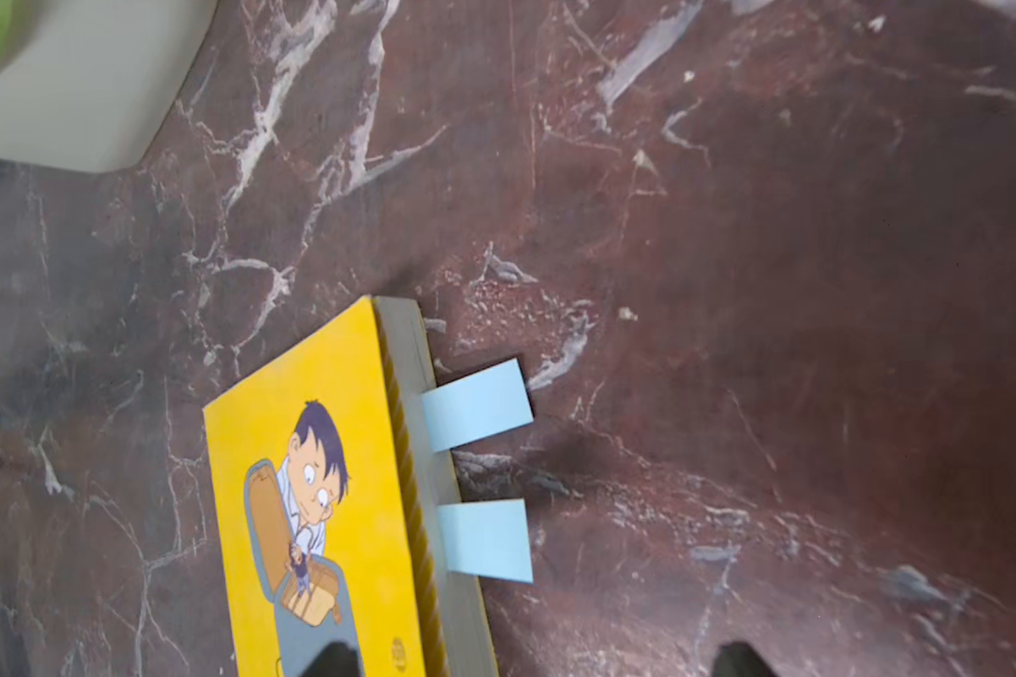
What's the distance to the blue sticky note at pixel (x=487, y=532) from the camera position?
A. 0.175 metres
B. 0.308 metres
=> A
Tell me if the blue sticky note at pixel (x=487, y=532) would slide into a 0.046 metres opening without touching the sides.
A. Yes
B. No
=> A
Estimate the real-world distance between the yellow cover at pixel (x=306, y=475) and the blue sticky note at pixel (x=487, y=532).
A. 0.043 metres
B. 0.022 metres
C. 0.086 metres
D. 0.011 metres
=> C
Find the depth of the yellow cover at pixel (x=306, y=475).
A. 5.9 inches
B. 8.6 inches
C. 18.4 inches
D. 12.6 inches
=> B
